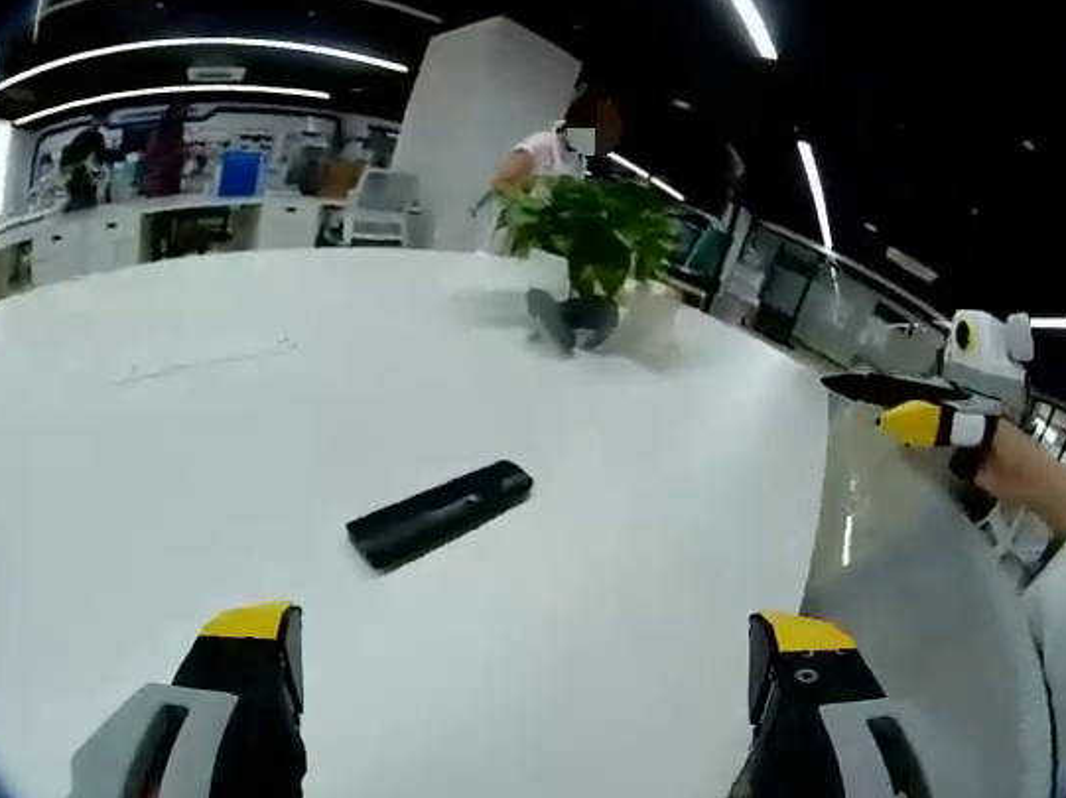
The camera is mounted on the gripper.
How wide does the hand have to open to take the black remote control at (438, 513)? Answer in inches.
It's about 1.6in across.
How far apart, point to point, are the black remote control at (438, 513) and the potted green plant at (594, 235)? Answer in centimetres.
Approximately 55.2cm.
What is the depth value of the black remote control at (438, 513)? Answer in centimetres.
Around 27.4cm.
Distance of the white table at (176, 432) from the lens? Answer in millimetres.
Close to 261mm.
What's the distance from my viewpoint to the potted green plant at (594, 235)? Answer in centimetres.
Looks like 65.7cm.
